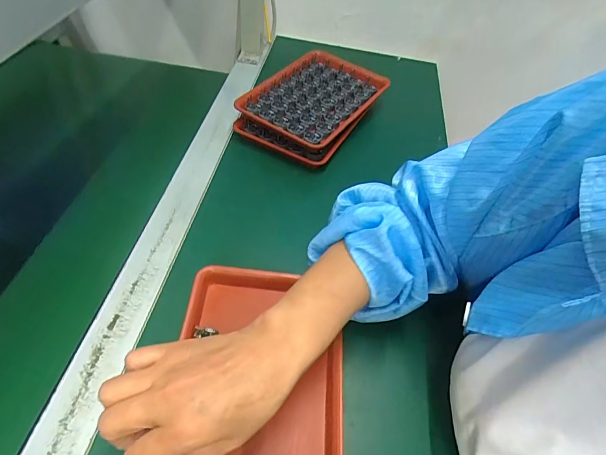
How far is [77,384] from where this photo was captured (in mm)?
352

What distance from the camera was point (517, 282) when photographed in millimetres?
276

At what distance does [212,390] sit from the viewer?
25.7 centimetres

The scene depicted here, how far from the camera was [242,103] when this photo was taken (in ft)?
1.887

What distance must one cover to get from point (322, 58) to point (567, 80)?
1.842ft

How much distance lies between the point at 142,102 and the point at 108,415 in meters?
0.815

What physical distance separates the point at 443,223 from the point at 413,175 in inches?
1.95

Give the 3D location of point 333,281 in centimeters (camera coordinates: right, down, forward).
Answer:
(2.6, 4.6, 33.0)

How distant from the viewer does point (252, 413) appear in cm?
26.2

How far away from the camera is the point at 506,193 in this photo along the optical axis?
271 millimetres

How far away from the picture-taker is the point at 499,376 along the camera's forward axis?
0.273 m

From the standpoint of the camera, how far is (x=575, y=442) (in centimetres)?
22.6

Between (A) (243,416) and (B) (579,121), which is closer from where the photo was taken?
(B) (579,121)

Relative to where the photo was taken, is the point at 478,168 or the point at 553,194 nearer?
the point at 553,194

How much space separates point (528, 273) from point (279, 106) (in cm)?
42.6

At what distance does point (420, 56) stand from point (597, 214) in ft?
2.568

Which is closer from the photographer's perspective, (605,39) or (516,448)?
(516,448)

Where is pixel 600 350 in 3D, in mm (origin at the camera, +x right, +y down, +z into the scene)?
(163, 67, 212)

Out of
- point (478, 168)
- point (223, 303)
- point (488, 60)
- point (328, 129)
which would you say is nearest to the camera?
point (478, 168)

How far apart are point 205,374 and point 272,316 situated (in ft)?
0.210

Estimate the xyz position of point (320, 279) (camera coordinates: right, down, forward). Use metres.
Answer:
(0.015, 0.044, 0.328)

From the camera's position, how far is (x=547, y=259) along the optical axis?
25.5 cm

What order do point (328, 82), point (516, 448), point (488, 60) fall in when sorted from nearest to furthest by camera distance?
1. point (516, 448)
2. point (328, 82)
3. point (488, 60)
